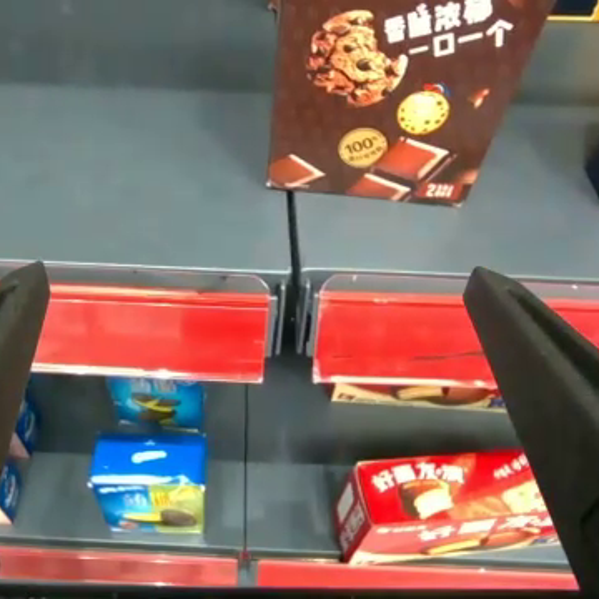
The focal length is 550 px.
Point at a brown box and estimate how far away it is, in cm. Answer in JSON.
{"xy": [400, 92], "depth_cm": 20.5}
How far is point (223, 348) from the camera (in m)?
0.226
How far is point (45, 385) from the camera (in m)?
0.640
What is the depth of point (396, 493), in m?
0.459
